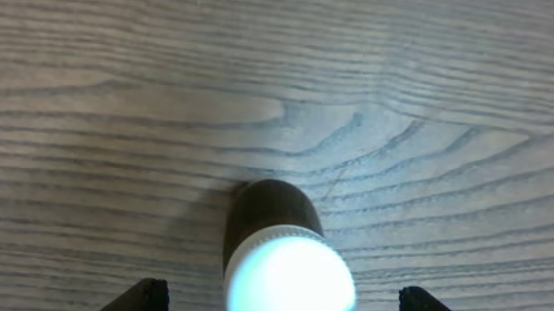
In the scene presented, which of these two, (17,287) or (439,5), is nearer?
(17,287)

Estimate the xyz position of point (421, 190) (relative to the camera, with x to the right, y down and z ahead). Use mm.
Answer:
(73, 17, 210)

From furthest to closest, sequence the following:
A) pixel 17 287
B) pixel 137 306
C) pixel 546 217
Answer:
pixel 546 217
pixel 17 287
pixel 137 306

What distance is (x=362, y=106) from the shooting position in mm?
211

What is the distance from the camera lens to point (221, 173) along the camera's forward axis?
20.3 cm

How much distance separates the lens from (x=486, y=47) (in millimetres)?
217

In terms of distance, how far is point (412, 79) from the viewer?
21.3 centimetres

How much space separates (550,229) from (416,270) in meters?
0.075

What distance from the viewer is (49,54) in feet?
0.661

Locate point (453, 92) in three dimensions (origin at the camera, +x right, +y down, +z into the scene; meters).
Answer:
(0.091, -0.033, 0.214)

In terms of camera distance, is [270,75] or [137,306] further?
[270,75]

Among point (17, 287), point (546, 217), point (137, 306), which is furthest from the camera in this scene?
point (546, 217)

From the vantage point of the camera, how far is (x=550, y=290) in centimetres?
21.1

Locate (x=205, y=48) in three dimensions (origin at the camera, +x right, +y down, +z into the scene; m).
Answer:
(-0.035, -0.053, 0.207)

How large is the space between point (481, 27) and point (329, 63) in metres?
0.084

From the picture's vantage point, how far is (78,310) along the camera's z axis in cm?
19.4

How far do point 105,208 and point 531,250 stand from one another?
0.699 ft

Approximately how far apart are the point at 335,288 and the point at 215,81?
0.455 feet

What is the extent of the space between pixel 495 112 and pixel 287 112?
108 mm

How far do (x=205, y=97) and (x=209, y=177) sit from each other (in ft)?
0.128

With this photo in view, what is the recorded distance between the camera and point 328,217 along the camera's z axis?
0.674ft

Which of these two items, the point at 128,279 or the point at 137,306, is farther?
the point at 128,279

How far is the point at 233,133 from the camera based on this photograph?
0.205m
